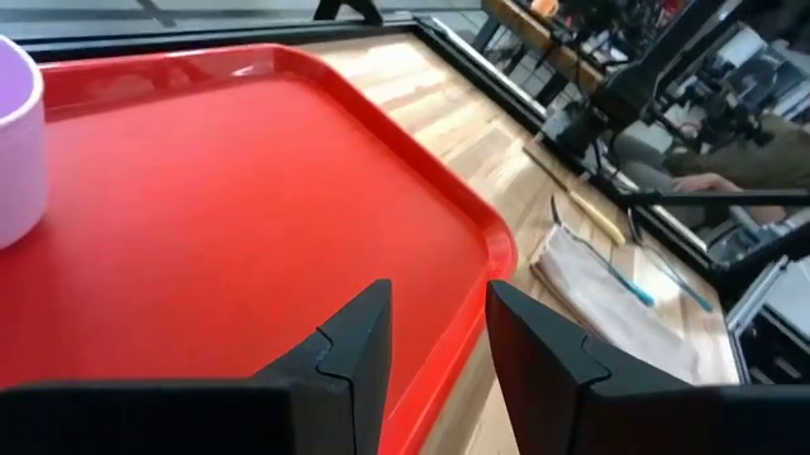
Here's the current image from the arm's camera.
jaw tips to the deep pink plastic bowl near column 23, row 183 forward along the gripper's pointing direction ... 93 mm
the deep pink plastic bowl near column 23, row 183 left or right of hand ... Left
